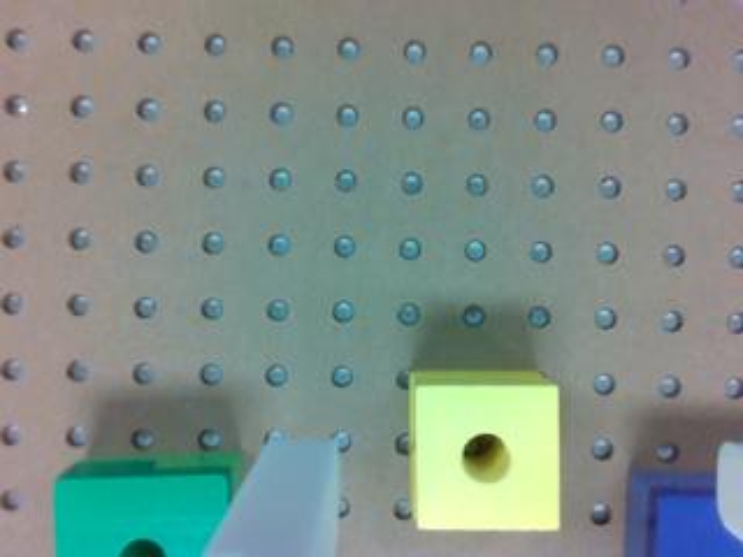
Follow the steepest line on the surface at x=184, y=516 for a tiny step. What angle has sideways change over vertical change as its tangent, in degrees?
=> 89
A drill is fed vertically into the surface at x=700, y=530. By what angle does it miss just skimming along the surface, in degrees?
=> 89
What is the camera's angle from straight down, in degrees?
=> 1
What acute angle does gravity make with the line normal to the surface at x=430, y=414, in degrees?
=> 1
